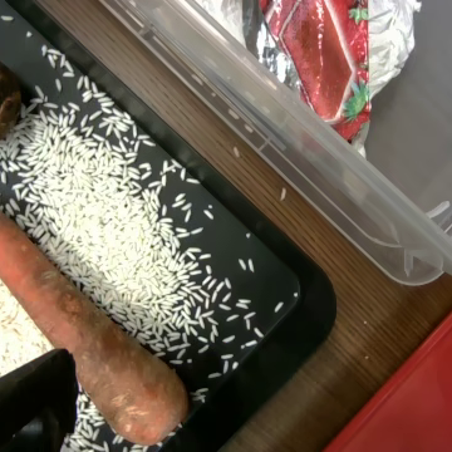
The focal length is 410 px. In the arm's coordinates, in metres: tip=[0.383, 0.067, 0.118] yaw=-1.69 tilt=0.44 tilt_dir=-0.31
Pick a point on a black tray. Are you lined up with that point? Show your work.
Black tray: pixel (289, 301)
Where the gripper would land: (253, 284)
Offset right in the image ≈ 0.020 m
Offset up in the image ≈ -0.010 m
Image right, in the arm's axes = (cos(yaw), sin(yaw)) = (cos(-1.69), sin(-1.69)) = (-0.119, -0.993)
Image up, in the arm's axes = (-sin(yaw), cos(yaw)) = (0.993, -0.119)
Move = offset right * image right + offset up * image up = 0.020 * (-0.119, -0.993) + (-0.010) * (0.993, -0.119) = (-0.012, -0.019) m
Target = tip + move = (0.383, 0.067) + (-0.012, -0.019) = (0.371, 0.048) m
Distance to move = sqrt((-0.012)^2 + (-0.019)^2) = 0.022 m
Lined up (within 0.02 m)? 0.022 >= 0.02, so no
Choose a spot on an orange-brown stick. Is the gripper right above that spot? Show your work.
Orange-brown stick: pixel (64, 319)
Where the gripper would land: (253, 284)
Offset right in the image ≈ -0.089 m
Offset up in the image ≈ -0.013 m
Image right, in the arm's axes = (cos(yaw), sin(yaw)) = (cos(-1.69), sin(-1.69)) = (-0.119, -0.993)
Image up, in the arm's axes = (-sin(yaw), cos(yaw)) = (0.993, -0.119)
Move = offset right * image right + offset up * image up = -0.089 * (-0.119, -0.993) + (-0.013) * (0.993, -0.119) = (-0.002, 0.090) m
Target = tip + move = (0.383, 0.067) + (-0.002, 0.090) = (0.381, 0.157) m
Distance to move = sqrt((-0.002)^2 + 0.090^2) = 0.090 m
Lined up (within 0.02 m)? 0.090 >= 0.02, so no
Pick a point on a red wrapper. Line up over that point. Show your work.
Red wrapper: pixel (314, 52)
Where the gripper would land: (253, 284)
Offset right in the image ≈ 0.025 m
Offset up in the image ≈ 0.112 m
Image right, in the arm's axes = (cos(yaw), sin(yaw)) = (cos(-1.69), sin(-1.69)) = (-0.119, -0.993)
Image up, in the arm's axes = (-sin(yaw), cos(yaw)) = (0.993, -0.119)
Move = offset right * image right + offset up * image up = 0.025 * (-0.119, -0.993) + 0.112 * (0.993, -0.119) = (0.108, -0.038) m
Target = tip + move = (0.383, 0.067) + (0.108, -0.038) = (0.491, 0.029) m
Distance to move = sqrt(0.108^2 + (-0.038)^2) = 0.114 m
Lined up before the move (within 0.02 m)? 0.114 >= 0.02, so no
